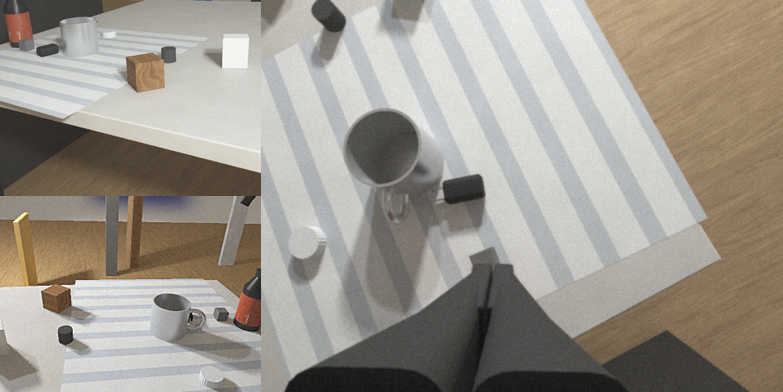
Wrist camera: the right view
**Would a move to the left bring the gripper in line with the mug? (yes/no)**
yes

**Looking at this wrist-camera photo, should the end effector go up or down to be pointed right at the mug?**
up

**how far ahead along the gripper direction is the cube
Measure in centimeters.**
22.9 centimetres

